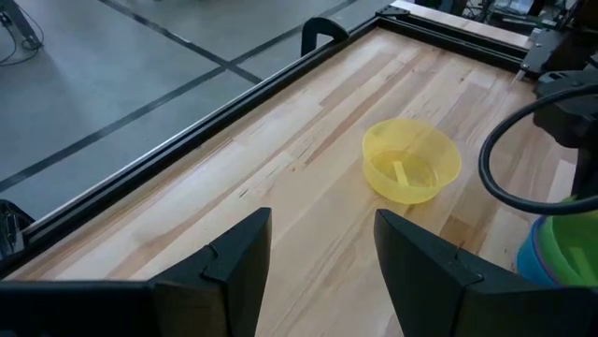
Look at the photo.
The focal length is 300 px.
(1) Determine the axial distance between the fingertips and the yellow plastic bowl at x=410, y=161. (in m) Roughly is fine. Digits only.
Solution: 0.30
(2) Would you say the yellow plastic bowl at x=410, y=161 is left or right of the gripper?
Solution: right
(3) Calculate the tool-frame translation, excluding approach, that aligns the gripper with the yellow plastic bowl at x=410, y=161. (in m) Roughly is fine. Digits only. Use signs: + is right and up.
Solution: [0.14, -0.07]
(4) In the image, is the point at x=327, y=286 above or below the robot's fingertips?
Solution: below
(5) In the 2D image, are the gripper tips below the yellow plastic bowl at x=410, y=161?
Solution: yes
